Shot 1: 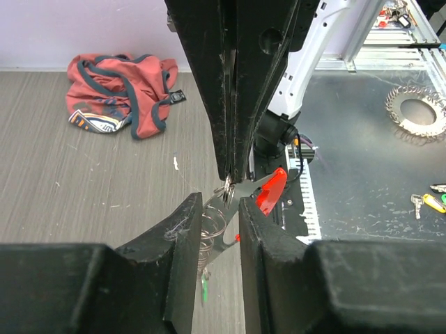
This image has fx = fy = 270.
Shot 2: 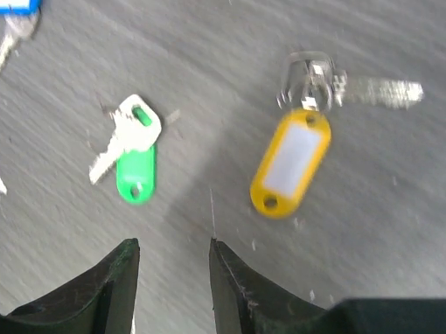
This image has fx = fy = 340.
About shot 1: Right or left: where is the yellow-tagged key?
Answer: Right.
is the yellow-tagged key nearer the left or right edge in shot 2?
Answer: Right.
